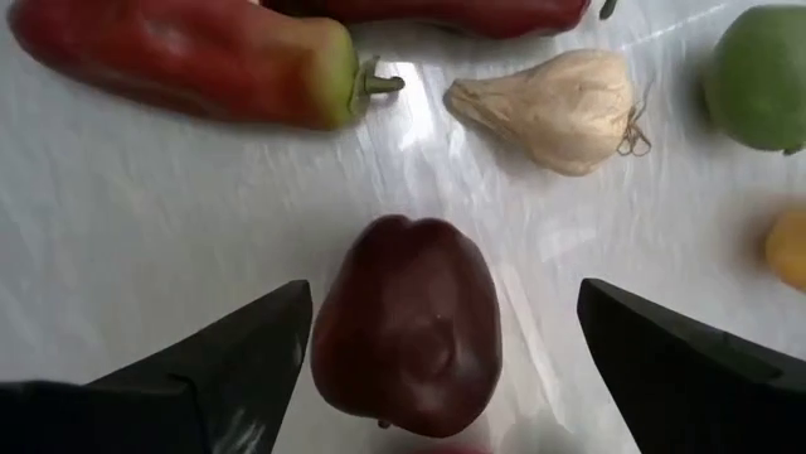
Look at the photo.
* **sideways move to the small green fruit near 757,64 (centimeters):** right by 13.1
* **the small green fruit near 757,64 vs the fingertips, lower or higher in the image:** higher
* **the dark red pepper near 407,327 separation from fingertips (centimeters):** 1.3
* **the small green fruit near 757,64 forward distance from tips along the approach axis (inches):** 3.1
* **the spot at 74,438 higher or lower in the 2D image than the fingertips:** lower
